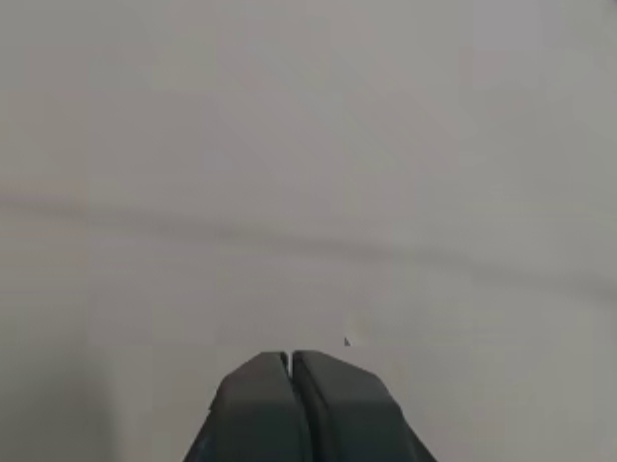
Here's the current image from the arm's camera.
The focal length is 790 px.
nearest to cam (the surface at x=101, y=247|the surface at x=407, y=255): the surface at x=101, y=247
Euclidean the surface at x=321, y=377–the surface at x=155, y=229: 8 cm
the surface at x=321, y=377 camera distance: 8 cm
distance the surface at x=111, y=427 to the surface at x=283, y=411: 5 cm
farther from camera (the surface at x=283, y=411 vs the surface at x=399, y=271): the surface at x=399, y=271
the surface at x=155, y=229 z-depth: 15 cm
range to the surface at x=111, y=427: 12 cm
